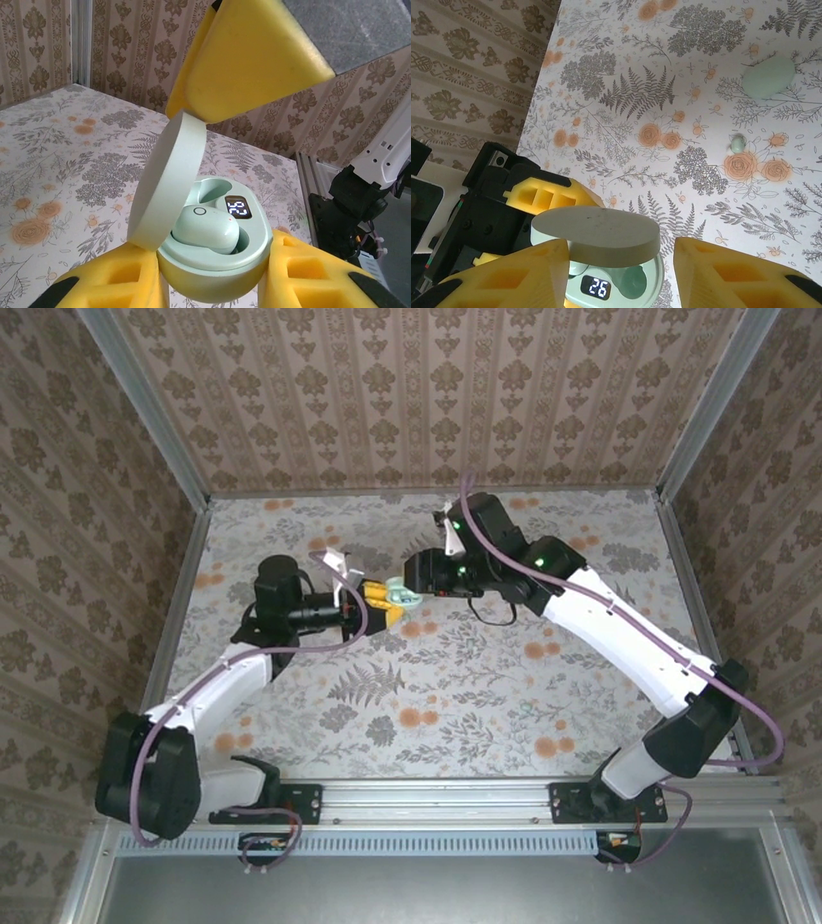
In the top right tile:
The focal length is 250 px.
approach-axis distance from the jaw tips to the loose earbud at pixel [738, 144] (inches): 9
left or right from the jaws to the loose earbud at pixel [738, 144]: right
